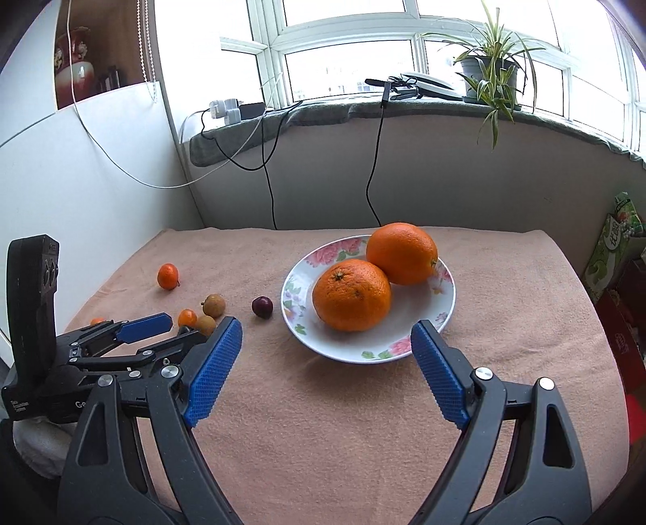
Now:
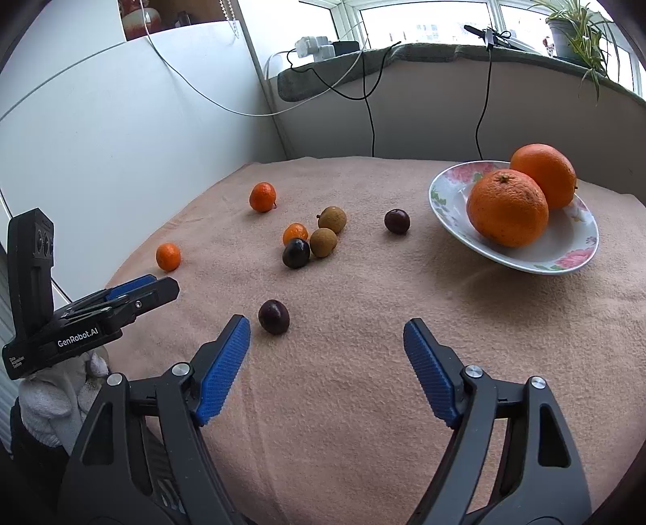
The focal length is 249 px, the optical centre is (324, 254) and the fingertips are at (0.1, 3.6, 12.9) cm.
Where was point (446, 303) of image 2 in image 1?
[285, 383]
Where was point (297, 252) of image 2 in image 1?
[185, 337]
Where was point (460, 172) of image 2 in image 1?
[324, 253]
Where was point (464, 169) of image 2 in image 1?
[329, 250]
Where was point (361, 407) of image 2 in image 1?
[225, 453]
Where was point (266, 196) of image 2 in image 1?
[169, 277]
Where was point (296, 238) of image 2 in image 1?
[185, 324]
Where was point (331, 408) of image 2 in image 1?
[208, 453]
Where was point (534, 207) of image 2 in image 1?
[364, 302]
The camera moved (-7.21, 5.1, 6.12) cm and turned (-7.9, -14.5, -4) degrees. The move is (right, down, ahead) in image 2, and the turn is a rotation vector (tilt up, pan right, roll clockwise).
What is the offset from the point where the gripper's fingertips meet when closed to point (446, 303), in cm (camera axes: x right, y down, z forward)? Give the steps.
In image 1: (285, 383)
Lens distortion: too large to triangulate
Depth by eye ≈ 15.5 cm
Right of the camera ≈ 8.4 cm
Down from the camera ≈ 3.4 cm
Offset = (right, down, depth) - fingertips = (8.4, 3.4, 15.5) - (0.1, 3.6, 12.9) = (8.3, -0.2, 2.6) cm
If I closed now, would that point be between the fingertips? no
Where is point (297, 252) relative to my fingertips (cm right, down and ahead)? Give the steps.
In image 1: (185, 337)
Lens distortion: too large to triangulate
Depth by eye ≈ 21.9 cm
Right of the camera = (x - centre x) × depth / focal length = (297 - 324) × 21.9 / 249 = -2.4 cm
Down from the camera = (y - centre y) × depth / focal length = (252 - 254) × 21.9 / 249 = -0.2 cm
Offset = (right, down, depth) - fingertips = (-2.4, -0.2, 21.9) - (0.1, 3.6, 12.9) = (-2.5, -3.8, 9.0) cm
If I closed now, would that point be between the fingertips? no
